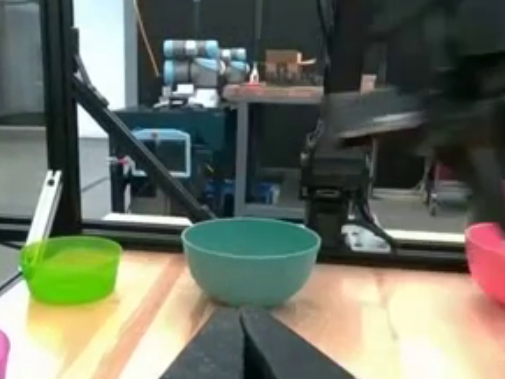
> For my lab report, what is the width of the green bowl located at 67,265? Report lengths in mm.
About 104 mm.
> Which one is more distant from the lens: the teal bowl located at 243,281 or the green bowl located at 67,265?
The green bowl.
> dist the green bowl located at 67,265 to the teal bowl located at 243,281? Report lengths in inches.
About 8.5 in.
